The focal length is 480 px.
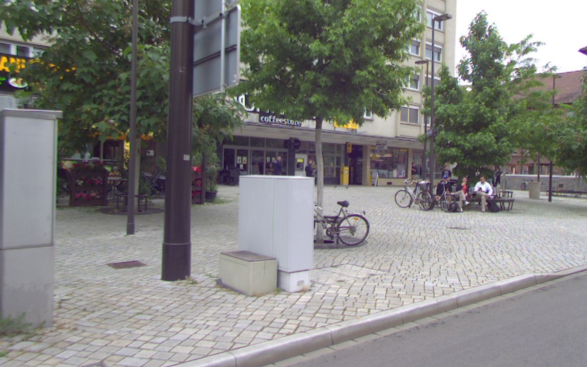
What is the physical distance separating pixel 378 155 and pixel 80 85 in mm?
32976

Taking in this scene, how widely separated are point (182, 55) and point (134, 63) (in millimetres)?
5285

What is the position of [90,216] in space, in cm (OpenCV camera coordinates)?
(-528, 82, 1283)

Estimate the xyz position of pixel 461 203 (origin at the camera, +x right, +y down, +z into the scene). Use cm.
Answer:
(637, 73, 1812)

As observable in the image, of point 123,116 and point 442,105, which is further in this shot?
point 442,105

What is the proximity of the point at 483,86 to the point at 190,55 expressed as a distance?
16391 mm

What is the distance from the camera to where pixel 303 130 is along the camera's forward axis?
2966 cm

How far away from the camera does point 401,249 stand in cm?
890

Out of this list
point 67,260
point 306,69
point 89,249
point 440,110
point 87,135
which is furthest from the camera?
point 440,110

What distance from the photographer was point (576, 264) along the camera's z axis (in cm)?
810

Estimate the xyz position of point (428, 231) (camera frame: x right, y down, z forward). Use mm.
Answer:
(3426, 1161, 12182)

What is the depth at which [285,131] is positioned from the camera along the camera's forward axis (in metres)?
30.7

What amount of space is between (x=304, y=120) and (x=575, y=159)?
54.0 ft

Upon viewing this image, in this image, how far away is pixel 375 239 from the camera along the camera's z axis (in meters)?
10.5

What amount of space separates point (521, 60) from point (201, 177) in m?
18.6

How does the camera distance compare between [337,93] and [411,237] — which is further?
[411,237]

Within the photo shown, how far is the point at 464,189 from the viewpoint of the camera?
60.1 ft

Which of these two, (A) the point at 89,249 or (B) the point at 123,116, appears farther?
(B) the point at 123,116

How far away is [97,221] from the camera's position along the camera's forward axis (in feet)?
38.8

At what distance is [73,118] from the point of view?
1275 centimetres

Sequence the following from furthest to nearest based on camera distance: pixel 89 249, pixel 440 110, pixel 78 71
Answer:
pixel 440 110 > pixel 78 71 > pixel 89 249

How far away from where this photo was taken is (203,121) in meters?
13.1

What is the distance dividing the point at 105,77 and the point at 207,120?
3707 mm
